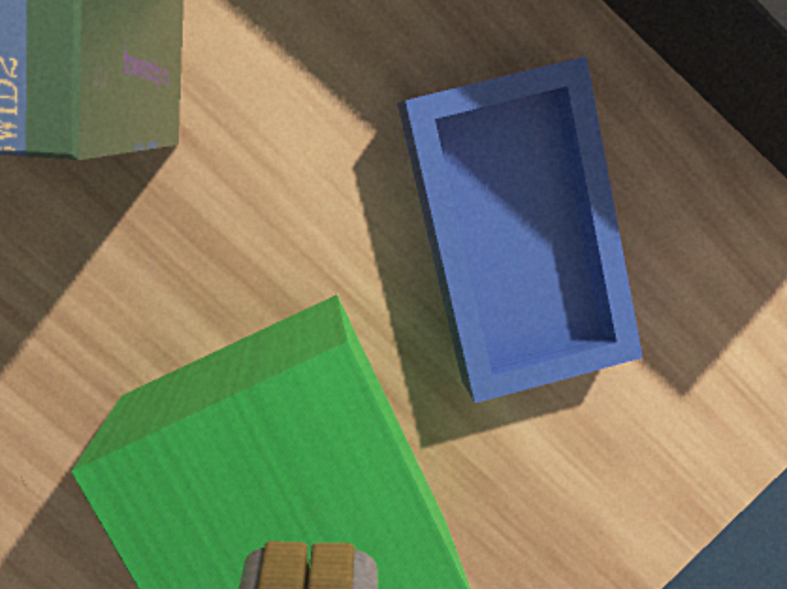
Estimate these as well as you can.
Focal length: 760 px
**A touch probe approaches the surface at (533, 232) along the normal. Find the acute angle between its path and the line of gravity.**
0°

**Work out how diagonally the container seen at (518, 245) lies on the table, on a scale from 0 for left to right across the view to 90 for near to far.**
77°

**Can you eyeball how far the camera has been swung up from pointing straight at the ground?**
14°

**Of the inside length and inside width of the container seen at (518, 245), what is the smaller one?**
33 mm

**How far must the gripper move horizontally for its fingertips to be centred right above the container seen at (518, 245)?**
75 mm

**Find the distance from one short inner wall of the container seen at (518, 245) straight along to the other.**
65 mm

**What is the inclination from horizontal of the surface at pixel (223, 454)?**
0°

